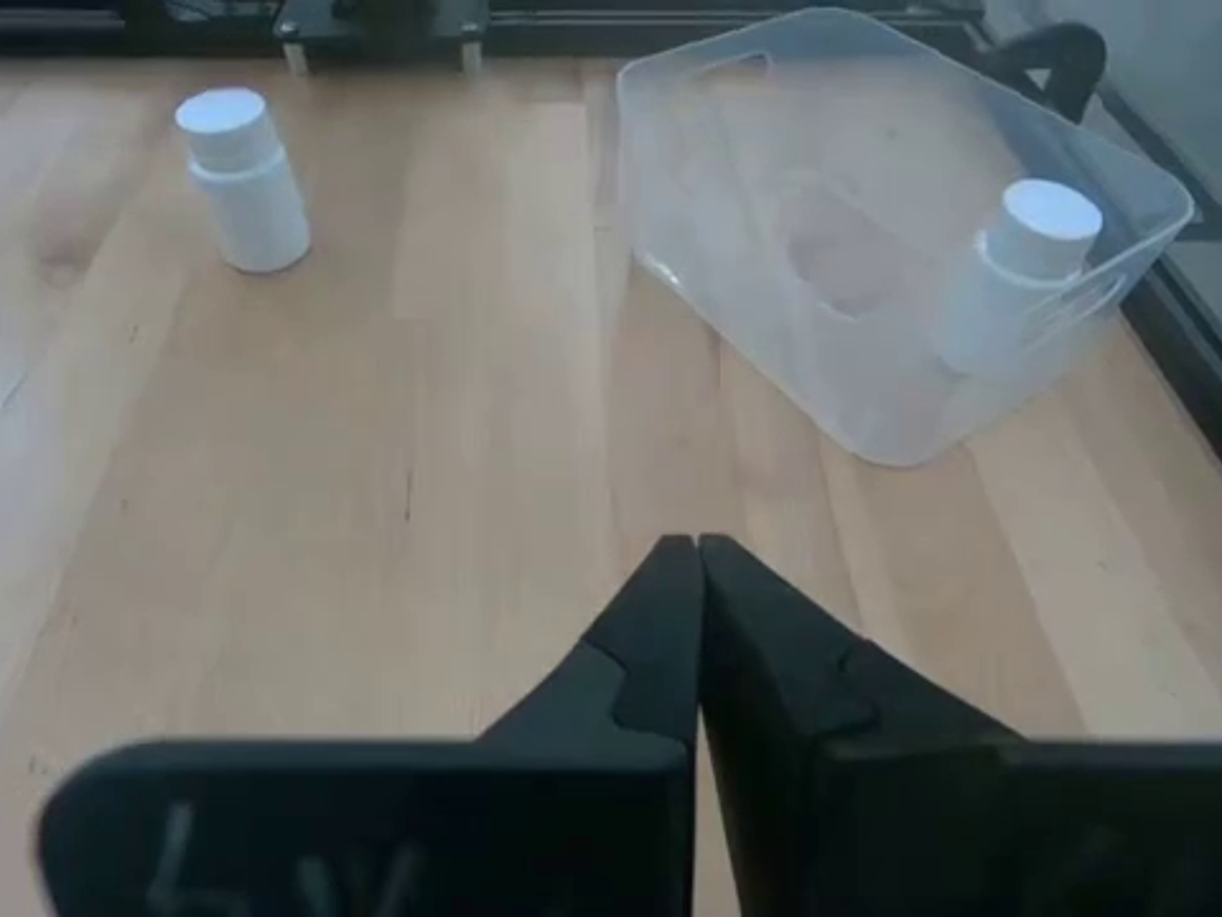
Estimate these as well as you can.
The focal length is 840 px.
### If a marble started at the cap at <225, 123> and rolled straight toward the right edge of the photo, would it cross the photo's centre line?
Yes.

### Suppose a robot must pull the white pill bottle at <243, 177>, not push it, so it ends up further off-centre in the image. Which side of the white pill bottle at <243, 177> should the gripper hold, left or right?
Left.

